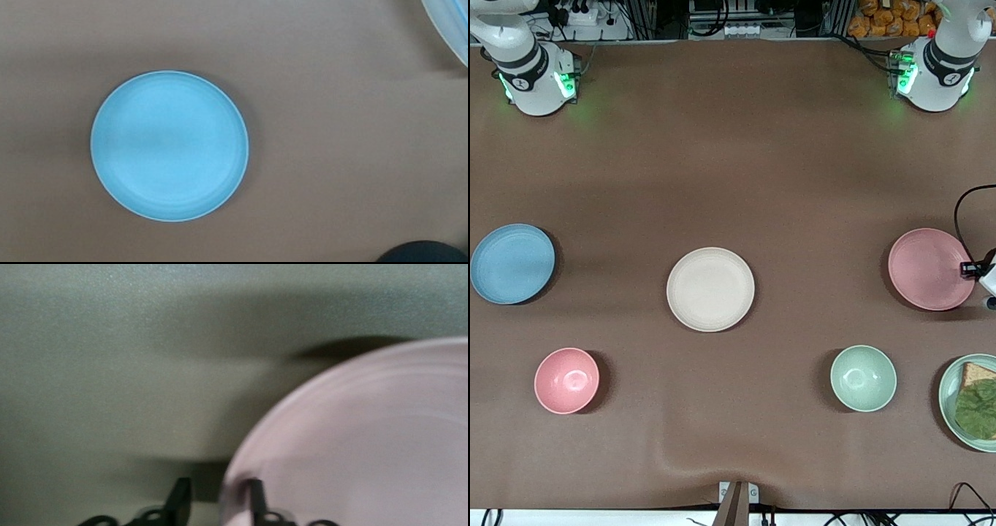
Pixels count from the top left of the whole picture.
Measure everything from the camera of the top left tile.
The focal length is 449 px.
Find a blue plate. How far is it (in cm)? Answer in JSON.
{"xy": [167, 144], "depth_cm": 58.5}
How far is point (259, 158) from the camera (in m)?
0.588
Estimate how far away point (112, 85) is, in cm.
57.4
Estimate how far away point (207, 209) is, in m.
0.595
